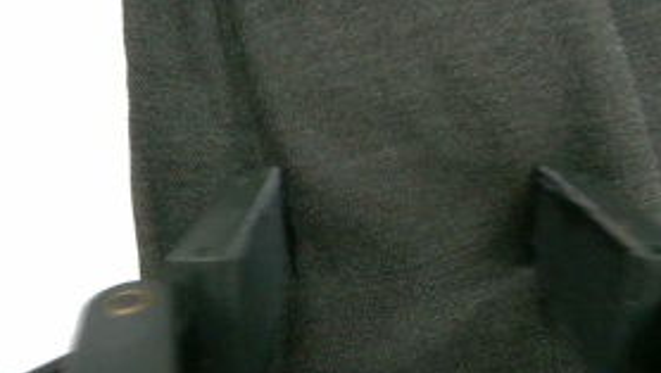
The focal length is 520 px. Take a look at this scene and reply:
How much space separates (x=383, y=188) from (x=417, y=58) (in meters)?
0.026

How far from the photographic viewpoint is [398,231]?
0.092 metres

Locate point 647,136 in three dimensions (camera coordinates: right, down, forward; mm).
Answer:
(61, -9, 94)

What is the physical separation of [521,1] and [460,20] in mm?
13

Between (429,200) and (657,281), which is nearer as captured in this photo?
(657,281)

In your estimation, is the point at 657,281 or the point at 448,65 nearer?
the point at 657,281

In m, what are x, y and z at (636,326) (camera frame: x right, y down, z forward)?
(0.040, 0.018, 0.065)

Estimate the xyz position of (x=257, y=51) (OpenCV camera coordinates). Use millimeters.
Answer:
(-14, -26, 100)

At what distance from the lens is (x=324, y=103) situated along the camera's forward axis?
0.317ft

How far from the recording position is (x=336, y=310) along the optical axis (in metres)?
0.095

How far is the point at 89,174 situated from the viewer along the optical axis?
119 millimetres

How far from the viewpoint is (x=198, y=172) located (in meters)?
0.098

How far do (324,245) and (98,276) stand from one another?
49 millimetres

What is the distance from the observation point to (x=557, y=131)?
9.5 centimetres

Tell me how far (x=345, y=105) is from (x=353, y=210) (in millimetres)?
20

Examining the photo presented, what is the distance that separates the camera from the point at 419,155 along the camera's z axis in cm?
9.5

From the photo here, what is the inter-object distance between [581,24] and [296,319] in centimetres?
7.8

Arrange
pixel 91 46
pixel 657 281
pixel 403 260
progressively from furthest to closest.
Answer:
1. pixel 91 46
2. pixel 403 260
3. pixel 657 281

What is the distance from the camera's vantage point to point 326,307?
0.095m

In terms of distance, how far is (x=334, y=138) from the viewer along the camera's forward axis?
96mm

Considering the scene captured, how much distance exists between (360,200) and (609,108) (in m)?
0.051

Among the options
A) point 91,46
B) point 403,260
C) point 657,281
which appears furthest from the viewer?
point 91,46

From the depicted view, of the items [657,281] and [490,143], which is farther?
[490,143]
